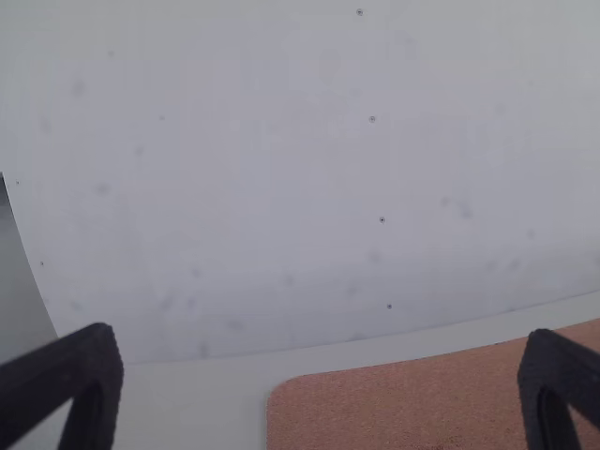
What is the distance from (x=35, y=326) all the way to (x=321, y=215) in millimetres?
732

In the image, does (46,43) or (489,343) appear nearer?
(489,343)

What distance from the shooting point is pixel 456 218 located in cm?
75.4

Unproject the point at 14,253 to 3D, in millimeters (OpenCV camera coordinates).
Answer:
(-656, 42, 912)

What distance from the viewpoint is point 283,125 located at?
67.9 centimetres

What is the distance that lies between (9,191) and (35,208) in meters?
0.057

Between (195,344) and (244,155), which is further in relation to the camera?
(195,344)

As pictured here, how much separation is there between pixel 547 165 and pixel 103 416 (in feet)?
2.516

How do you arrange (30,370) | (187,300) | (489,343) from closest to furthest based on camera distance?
1. (30,370)
2. (489,343)
3. (187,300)

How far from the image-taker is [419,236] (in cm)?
76.1

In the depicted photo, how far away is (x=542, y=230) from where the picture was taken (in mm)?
776

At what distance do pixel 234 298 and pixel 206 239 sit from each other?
10.7 centimetres

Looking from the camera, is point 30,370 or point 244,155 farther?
point 244,155

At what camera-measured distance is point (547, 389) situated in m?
0.084

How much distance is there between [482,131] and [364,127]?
0.569 ft

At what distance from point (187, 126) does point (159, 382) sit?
0.353m

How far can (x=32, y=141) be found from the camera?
0.649 meters

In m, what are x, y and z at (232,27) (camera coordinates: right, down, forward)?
(-0.118, -0.269, 0.618)

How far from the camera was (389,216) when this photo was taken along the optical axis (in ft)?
2.441

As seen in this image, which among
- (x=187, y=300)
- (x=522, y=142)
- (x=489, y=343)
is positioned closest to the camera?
(x=489, y=343)

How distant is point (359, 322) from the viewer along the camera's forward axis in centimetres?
81.5

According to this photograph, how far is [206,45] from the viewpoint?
62.4 centimetres

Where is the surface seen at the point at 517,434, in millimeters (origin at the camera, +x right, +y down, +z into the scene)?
(153, 158, 353)
